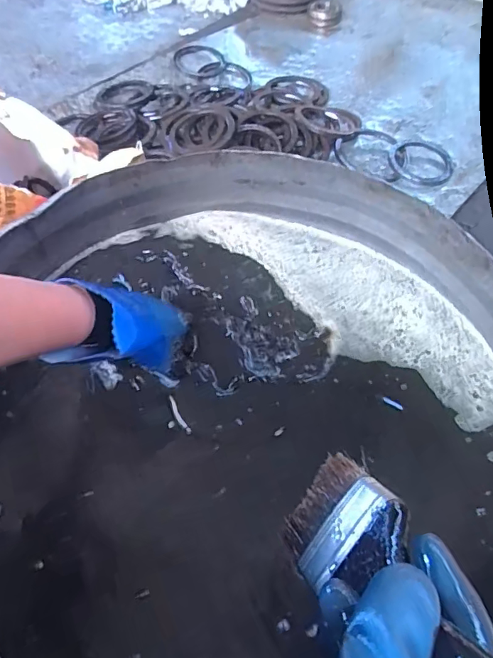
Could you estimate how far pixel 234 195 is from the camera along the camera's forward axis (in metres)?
0.575

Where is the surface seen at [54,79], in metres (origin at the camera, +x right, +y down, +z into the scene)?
(-0.506, -0.658, 1.277)

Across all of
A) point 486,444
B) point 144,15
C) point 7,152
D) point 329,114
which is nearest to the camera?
point 486,444

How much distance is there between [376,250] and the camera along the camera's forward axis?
58.2cm

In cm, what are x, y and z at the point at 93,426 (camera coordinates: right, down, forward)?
(-14.5, 9.3, 46.0)

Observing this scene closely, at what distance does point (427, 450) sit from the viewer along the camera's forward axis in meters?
0.453

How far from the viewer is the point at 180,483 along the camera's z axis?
0.441m

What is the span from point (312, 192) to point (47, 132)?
524 mm

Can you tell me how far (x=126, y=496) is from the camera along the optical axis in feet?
1.417

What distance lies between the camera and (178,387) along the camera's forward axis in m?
0.490

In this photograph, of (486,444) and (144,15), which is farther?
(144,15)

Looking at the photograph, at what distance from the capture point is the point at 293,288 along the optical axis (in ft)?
1.812

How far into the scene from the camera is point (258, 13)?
1346 millimetres

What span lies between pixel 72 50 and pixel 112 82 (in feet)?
0.974

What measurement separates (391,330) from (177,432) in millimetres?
252

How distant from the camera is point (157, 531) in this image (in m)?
0.421

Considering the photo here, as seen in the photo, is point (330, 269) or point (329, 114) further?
point (329, 114)

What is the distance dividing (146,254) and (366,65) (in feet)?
3.296

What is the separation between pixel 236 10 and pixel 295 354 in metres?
1.301

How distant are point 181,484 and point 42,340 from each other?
18.2 centimetres

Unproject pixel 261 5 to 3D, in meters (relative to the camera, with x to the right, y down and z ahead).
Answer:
(0.040, -0.889, 1.332)

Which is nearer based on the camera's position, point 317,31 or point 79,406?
point 79,406

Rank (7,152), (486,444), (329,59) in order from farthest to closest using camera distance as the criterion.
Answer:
(329,59), (7,152), (486,444)
